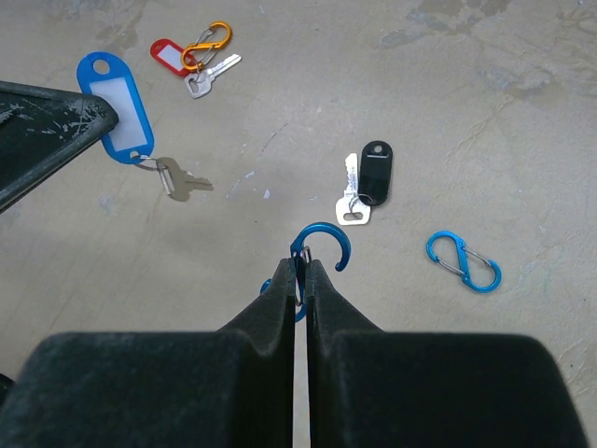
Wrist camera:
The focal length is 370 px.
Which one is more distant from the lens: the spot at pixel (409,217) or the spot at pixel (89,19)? the spot at pixel (89,19)
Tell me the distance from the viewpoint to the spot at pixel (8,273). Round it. 34 centimetres
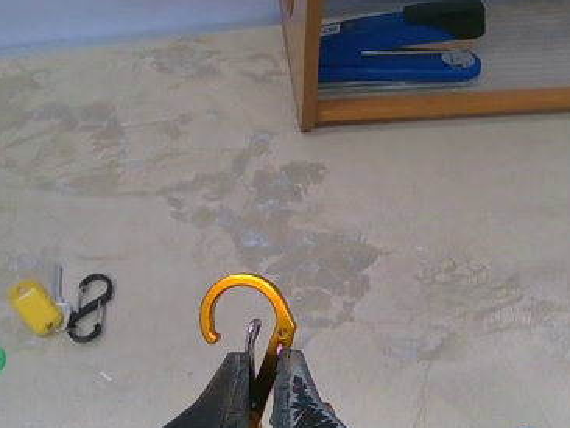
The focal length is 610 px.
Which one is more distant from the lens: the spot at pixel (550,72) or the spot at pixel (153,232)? the spot at pixel (550,72)
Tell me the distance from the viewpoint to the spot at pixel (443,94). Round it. 51 centimetres
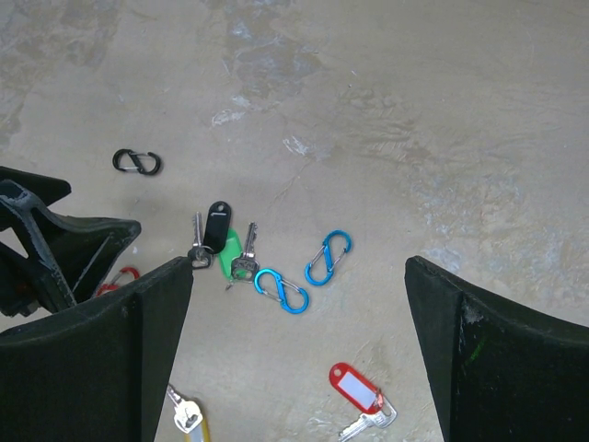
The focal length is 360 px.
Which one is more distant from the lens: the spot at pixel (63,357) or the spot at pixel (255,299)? the spot at pixel (255,299)
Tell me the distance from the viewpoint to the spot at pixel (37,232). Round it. 18 centimetres
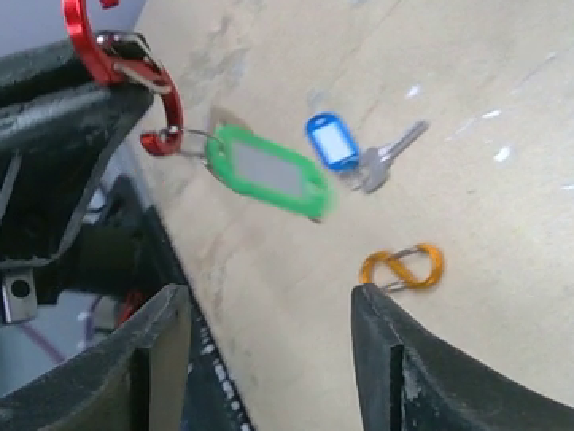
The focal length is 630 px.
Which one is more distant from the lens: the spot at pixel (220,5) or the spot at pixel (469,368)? the spot at pixel (220,5)
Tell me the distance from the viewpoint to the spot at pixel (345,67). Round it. 39 centimetres
